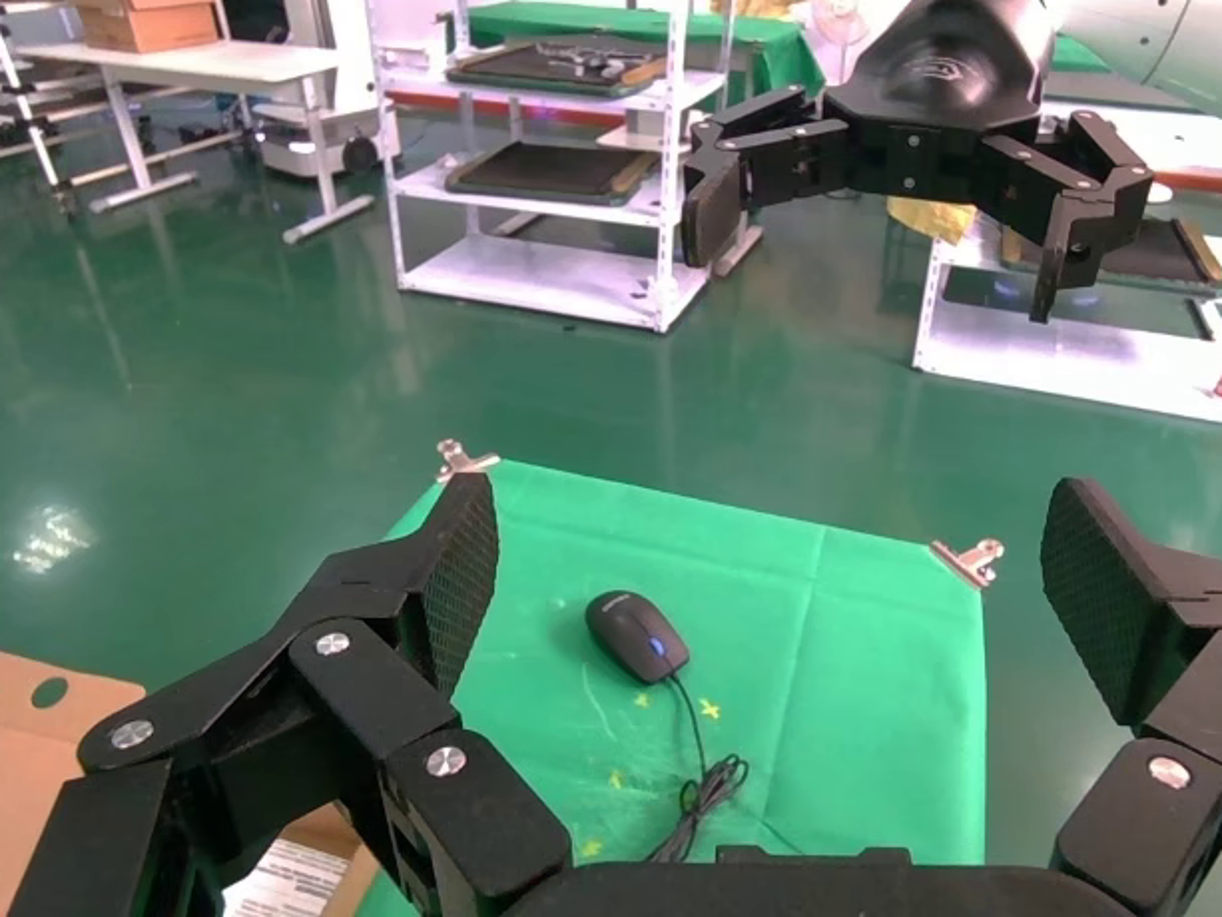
> Would the part of the box at pixel [132, 8] survive a crop that discards the left half of the image?
[a] yes [b] no
[b]
> Suppose the box at pixel [132, 8] gets flicked horizontally so it leaves the picture as soon as possible. Does it go right or left?
[a] right [b] left
[b]
